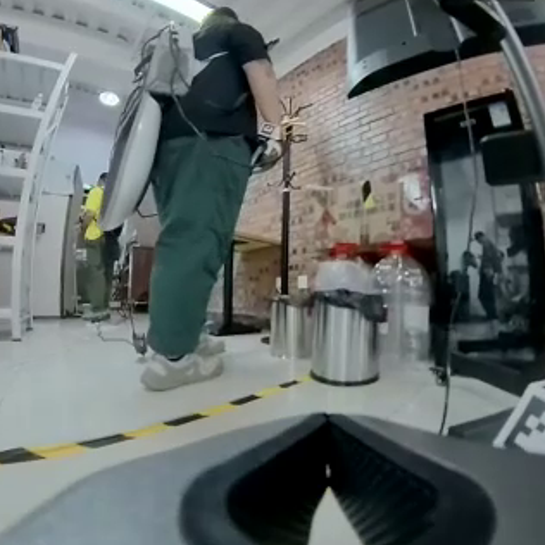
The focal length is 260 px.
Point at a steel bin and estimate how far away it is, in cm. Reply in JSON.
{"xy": [345, 338], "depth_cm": 76.0}
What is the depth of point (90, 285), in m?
2.297
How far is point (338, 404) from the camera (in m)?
0.632
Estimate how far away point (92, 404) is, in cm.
49.8
